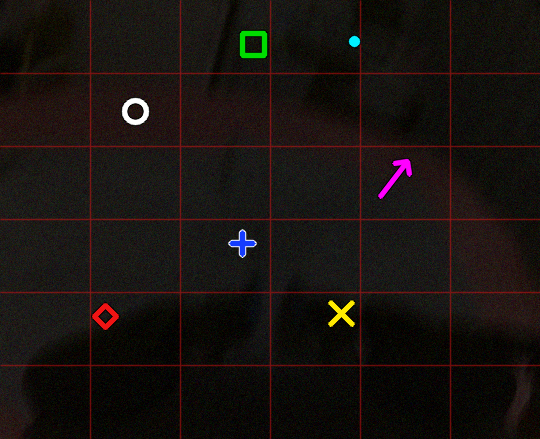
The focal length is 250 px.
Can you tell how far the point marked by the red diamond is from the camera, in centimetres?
The estimated depth of the point marked by the red diamond from the camera is 11.1 cm.
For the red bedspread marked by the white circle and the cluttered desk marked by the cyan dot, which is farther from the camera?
Of the pair the red bedspread marked by the white circle and the cluttered desk marked by the cyan dot, the one farther out is the cluttered desk.
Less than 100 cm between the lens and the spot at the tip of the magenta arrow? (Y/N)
Y
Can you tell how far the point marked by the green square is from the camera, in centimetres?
The distance between the camera and the point marked by the green square comes out to 113.2 cm.
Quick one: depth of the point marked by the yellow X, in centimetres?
In camera coordinates, the point marked by the yellow X has a depth of 8.8 cm.
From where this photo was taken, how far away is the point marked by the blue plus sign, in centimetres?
Measured from the camera, the point marked by the blue plus sign is 17.2 cm away.
